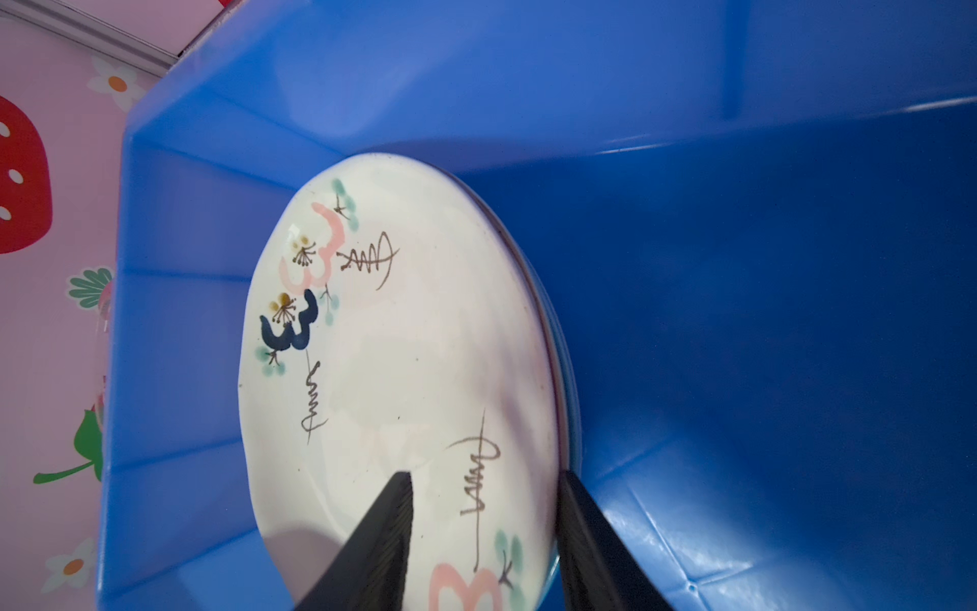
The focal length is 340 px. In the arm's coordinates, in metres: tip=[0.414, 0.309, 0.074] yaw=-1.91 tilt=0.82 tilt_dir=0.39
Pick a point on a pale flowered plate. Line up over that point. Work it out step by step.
Pale flowered plate: at (405, 363)
Where the gripper would land: (509, 474)
Offset right in the picture ≈ -0.055 m
Offset up in the picture ≈ 0.029 m
Picture right, in the arm's axes = (cos(yaw), sin(yaw)) = (cos(-1.91), sin(-1.91)) = (-0.333, -0.943)
Picture up, in the arm's axes = (-sin(yaw), cos(yaw)) = (0.943, -0.333)
Move = offset right · picture right + offset up · picture up = -0.055 · (-0.333, -0.943) + 0.029 · (0.943, -0.333) = (0.046, 0.042) m
New position = tip + move = (0.414, 0.309) + (0.046, 0.042) = (0.460, 0.351) m
Length of the move = √(0.046² + 0.042²) = 0.062 m
Lined up to begin with (within 0.02 m)? 0.062 ≥ 0.02, so no
